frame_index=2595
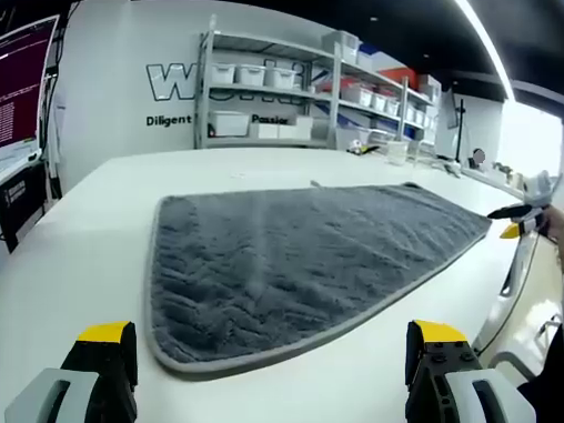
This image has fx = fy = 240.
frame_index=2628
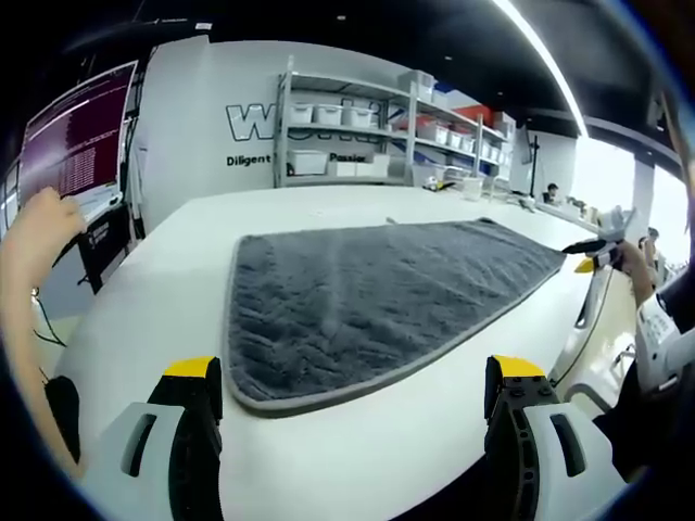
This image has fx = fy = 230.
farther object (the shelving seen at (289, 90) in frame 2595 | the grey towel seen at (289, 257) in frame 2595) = shelving
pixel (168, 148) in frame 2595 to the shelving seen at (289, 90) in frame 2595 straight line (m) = 1.520
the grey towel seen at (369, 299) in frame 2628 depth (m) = 0.250
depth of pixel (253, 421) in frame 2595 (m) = 0.092
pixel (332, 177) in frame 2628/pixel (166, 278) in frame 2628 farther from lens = pixel (332, 177) in frame 2628
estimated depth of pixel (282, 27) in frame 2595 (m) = 2.517
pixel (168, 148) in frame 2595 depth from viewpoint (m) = 2.446
